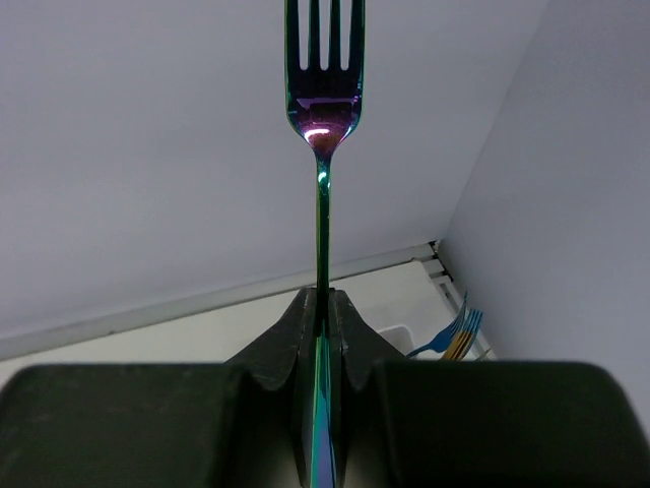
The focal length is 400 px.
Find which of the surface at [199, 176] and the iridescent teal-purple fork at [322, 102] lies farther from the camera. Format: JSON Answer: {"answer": "surface at [199, 176]"}
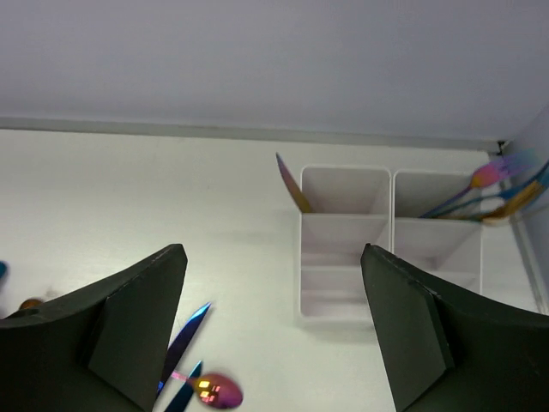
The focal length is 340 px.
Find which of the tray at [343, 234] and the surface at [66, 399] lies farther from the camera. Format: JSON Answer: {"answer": "tray at [343, 234]"}
